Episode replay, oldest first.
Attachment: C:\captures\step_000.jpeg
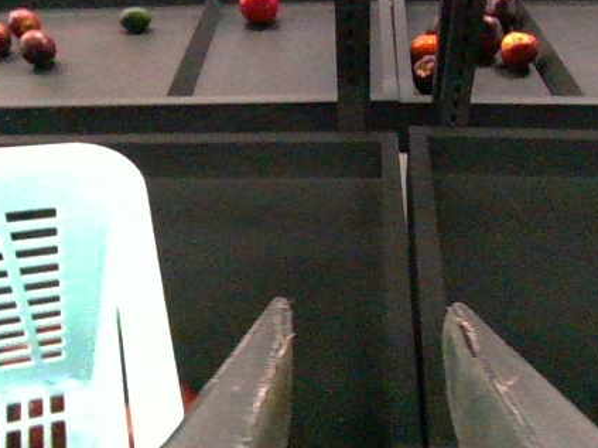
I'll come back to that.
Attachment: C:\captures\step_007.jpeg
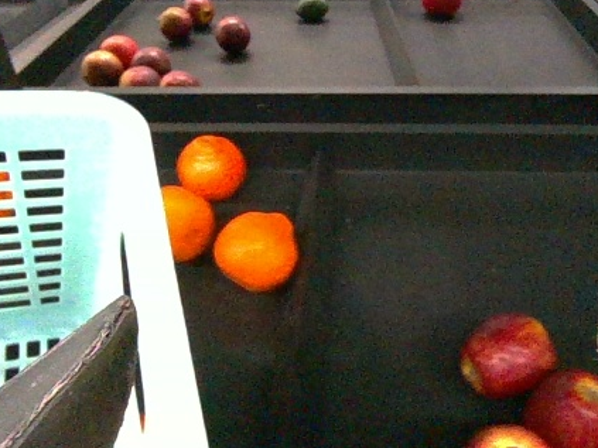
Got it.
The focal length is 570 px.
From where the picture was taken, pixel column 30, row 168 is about 320 mm away.
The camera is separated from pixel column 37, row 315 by 399 mm.
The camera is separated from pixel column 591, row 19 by 988 mm.
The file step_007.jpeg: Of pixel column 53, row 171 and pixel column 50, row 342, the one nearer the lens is pixel column 53, row 171.
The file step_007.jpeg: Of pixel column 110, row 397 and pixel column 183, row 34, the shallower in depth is pixel column 110, row 397.
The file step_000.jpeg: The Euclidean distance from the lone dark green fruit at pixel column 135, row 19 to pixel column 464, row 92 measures 883 mm.
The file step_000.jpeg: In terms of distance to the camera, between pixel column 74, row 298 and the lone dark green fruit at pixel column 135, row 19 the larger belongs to the lone dark green fruit at pixel column 135, row 19.
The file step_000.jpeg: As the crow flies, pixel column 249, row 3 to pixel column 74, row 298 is 1126 mm.
